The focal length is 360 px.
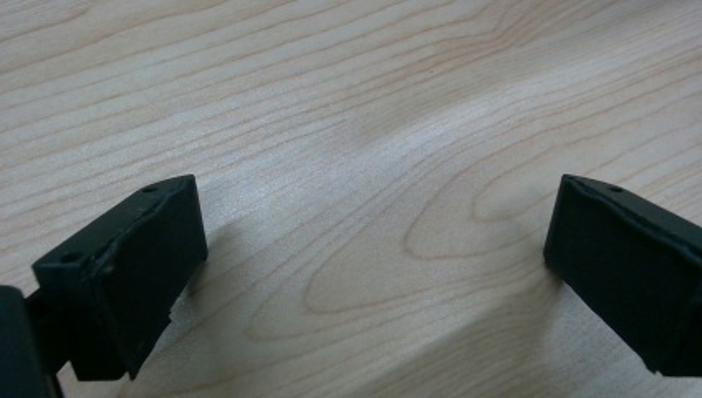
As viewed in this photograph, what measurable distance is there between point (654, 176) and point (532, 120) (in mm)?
40

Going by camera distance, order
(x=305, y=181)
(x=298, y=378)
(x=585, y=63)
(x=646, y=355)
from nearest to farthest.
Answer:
(x=646, y=355) → (x=298, y=378) → (x=305, y=181) → (x=585, y=63)

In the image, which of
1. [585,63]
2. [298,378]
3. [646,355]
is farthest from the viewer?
[585,63]

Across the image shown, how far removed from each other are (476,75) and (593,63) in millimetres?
44

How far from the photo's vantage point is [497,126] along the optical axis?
0.12 m

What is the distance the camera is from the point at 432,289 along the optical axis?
0.10 meters

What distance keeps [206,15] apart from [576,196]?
5.27 inches

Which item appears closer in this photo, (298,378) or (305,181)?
(298,378)

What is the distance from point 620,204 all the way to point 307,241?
0.07 metres

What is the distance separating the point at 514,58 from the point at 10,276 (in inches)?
6.58

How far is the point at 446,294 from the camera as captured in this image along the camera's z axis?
0.312ft

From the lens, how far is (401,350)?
90mm

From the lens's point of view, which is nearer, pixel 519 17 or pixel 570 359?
pixel 570 359

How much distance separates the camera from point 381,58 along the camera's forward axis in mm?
126

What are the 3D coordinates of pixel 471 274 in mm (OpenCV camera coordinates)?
(32, 20, 97)

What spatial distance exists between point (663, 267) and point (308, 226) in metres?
0.08

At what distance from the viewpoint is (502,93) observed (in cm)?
12.1

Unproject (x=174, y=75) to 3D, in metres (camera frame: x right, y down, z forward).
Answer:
(-0.060, -0.042, 0.120)

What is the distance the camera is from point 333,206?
0.341 feet

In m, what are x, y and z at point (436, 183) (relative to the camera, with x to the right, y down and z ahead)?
(0.025, -0.005, 0.107)

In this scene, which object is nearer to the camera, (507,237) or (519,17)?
(507,237)

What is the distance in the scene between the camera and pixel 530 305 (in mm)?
95

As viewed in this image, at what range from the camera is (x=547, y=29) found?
13.3 cm
